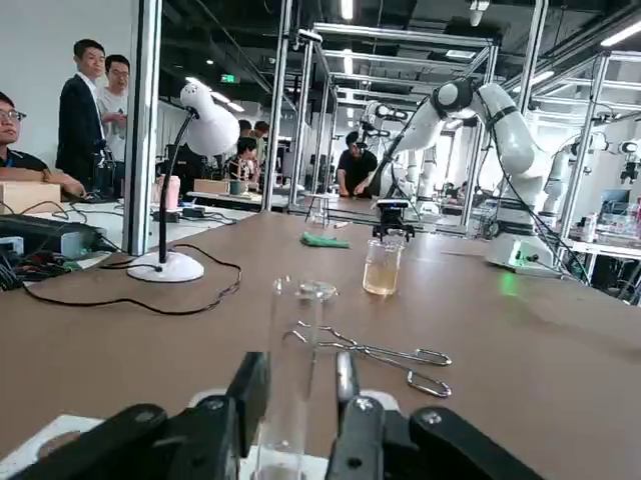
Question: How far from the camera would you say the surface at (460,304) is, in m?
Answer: 0.77 metres

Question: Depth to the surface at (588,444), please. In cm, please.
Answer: 37 centimetres

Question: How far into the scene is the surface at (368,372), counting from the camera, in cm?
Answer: 45 centimetres

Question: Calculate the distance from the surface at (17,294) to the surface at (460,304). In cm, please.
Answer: 75 centimetres

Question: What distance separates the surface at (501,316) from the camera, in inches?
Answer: 29 inches

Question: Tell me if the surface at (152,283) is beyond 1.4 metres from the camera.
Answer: no

